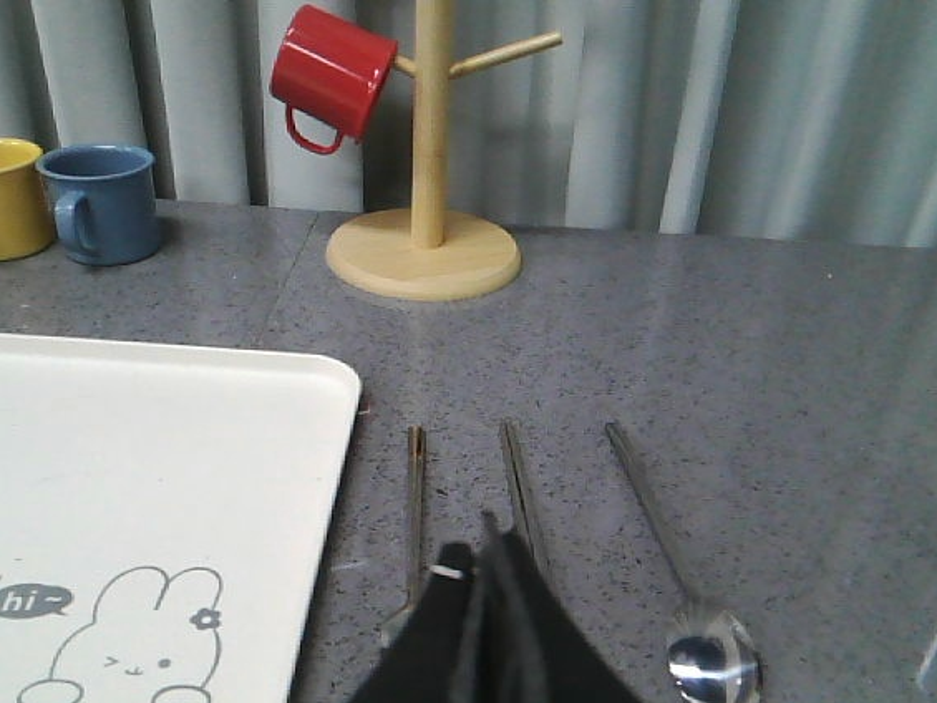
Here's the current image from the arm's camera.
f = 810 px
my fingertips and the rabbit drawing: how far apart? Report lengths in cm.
About 24.4 cm
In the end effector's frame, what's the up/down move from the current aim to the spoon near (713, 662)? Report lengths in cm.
Down 14.8 cm
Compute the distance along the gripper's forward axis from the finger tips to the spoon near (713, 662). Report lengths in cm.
About 16.8 cm
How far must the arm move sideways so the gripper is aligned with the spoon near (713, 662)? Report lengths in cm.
Right 9.2 cm
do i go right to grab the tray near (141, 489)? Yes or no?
No
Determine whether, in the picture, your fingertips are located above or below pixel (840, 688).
Above
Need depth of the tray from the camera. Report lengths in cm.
About 38.9 cm
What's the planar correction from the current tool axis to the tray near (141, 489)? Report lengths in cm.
Left 16.1 cm / down 11.5 cm
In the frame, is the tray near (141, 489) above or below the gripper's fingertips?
Above
